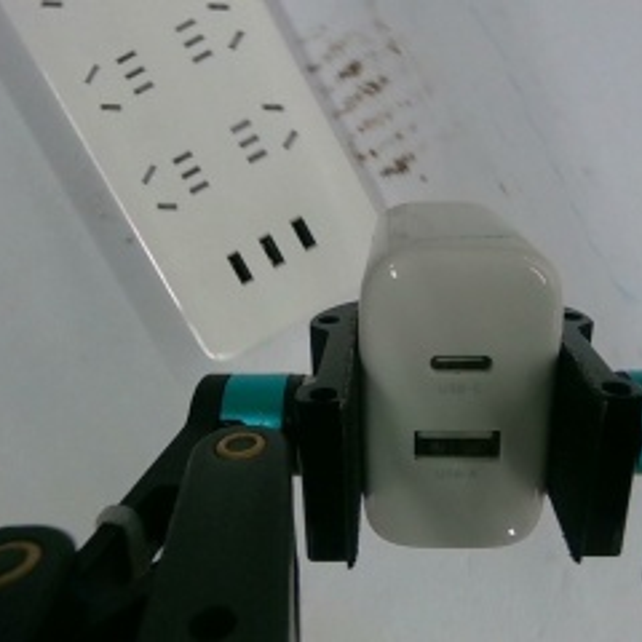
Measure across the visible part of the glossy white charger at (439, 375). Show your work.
Real size ≈ 2.9 cm
Opposite edges: (365, 375), (555, 375)
Size in the image = 555 − 365 = 190 px
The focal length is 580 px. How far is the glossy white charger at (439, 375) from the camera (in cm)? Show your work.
Distance from the camera = focal length × real size / size in the image = 580 × 2.9 / 190 = 8.9 cm
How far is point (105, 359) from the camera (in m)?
0.254
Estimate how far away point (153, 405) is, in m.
0.257
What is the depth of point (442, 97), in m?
0.253
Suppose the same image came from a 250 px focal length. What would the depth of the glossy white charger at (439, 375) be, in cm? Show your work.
Distance from the camera = focal length × real size / size in the image = 250 × 2.9 / 190 = 3.8 cm
